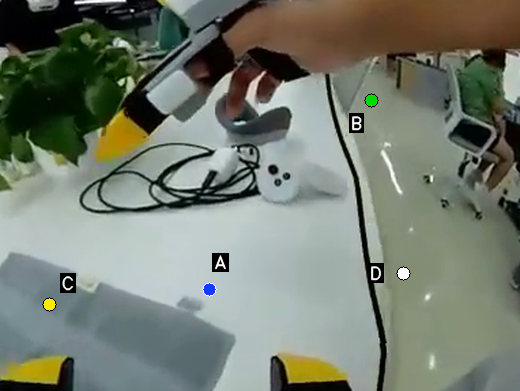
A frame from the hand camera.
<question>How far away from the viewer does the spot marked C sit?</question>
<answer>About 240 millimetres.</answer>
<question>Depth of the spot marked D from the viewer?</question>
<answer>About 1487 millimetres.</answer>
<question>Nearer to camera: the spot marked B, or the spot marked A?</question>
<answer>The spot marked A.</answer>
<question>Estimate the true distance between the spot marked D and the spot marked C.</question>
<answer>About 1680 millimetres.</answer>
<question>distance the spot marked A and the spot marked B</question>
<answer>About 4460 millimetres.</answer>
